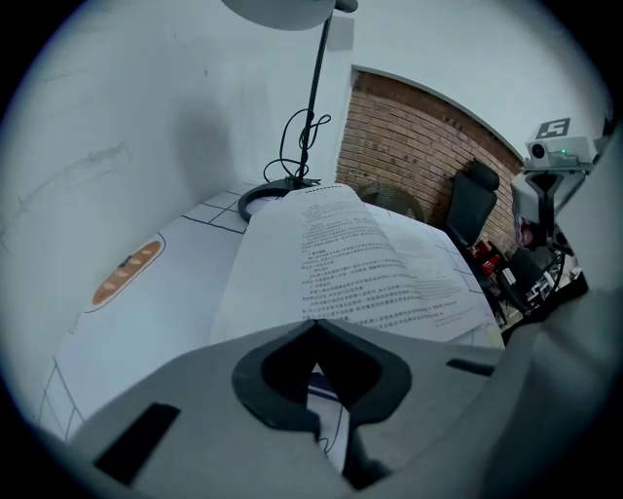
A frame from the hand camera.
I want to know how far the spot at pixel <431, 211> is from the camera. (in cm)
109.2cm
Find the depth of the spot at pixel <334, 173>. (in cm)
113.7cm
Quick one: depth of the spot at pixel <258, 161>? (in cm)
41.4cm
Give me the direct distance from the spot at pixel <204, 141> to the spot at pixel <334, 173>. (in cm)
108.1cm
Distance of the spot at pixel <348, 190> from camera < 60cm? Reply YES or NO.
YES
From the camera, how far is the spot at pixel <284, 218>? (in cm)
21.2cm
